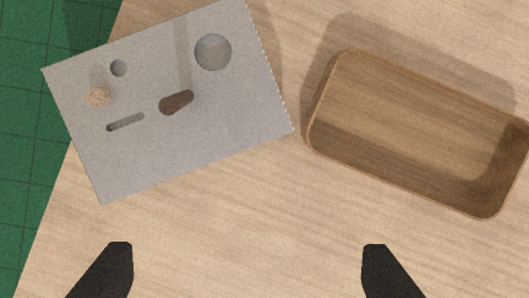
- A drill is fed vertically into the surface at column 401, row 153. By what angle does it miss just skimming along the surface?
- 90°
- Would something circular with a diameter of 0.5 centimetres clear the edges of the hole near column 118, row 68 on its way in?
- yes
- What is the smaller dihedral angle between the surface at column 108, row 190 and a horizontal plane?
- 0°
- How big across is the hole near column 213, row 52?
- 2.0 centimetres
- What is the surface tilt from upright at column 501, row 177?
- 1°
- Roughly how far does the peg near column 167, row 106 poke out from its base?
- 6.7 centimetres
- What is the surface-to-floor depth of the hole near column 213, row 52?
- 1.3 centimetres
